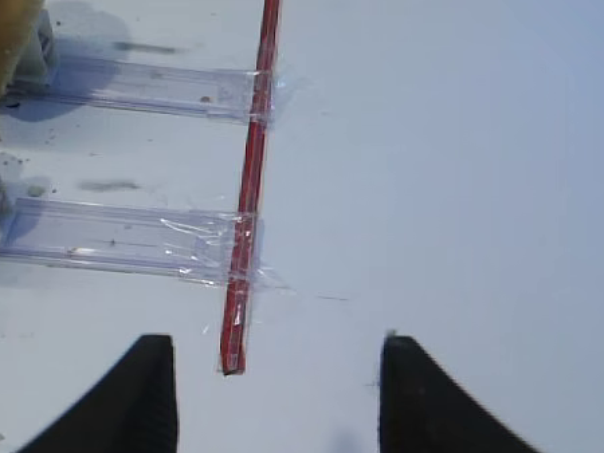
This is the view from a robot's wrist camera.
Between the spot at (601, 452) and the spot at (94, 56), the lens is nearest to the spot at (601, 452).
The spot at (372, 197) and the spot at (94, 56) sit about 193 mm from each other.
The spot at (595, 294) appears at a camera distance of 339 mm.
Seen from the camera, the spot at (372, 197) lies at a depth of 360 mm.
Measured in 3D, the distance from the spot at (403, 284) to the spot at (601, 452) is 111 mm.
